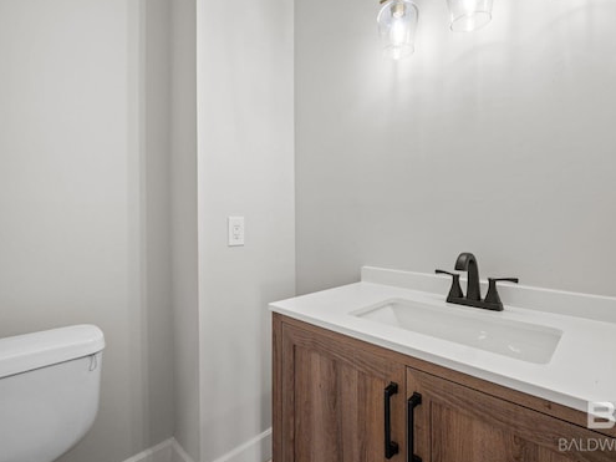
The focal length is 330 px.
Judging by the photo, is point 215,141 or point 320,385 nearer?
point 320,385

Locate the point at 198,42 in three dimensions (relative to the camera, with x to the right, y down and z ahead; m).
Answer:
(-0.43, -0.75, 1.28)

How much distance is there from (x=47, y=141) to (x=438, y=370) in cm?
143

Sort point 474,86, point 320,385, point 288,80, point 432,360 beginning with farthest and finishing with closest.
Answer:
point 288,80, point 474,86, point 320,385, point 432,360

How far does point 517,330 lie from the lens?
903 millimetres

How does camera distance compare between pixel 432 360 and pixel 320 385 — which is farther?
pixel 320 385

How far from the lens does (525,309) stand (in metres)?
0.99

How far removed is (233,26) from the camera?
4.57 ft

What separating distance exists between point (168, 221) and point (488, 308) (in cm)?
130

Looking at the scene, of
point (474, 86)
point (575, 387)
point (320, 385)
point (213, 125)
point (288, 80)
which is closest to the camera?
point (575, 387)

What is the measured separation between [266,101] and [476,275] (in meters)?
1.17

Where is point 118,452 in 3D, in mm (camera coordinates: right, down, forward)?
(-757, 884, 1370)

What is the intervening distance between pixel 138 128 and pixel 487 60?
4.44 ft

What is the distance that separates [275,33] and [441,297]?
4.64 feet

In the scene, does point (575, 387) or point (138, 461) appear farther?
point (138, 461)

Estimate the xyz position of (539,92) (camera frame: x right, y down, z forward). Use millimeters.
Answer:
(689, -412, 951)

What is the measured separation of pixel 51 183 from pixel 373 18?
1405 millimetres

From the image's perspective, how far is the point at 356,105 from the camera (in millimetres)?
1411

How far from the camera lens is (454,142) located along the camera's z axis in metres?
1.13

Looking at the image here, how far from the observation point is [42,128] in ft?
3.84

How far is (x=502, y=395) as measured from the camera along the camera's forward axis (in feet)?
1.97

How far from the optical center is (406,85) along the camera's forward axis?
4.10 ft

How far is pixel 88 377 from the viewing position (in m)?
1.02
